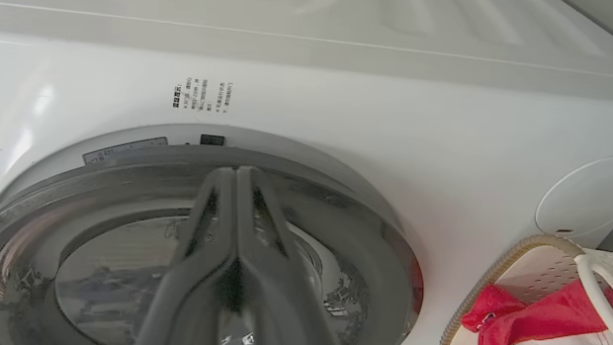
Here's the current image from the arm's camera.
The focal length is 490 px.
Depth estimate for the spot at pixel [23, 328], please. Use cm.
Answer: 49.9 centimeters
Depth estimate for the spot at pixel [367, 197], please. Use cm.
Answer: 46.6 centimeters
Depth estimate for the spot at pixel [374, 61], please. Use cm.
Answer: 41.4 centimeters
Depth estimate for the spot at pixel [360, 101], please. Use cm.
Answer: 41.0 centimeters
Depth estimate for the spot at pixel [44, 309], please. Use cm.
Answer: 51.3 centimeters
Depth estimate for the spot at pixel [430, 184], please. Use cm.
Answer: 48.7 centimeters
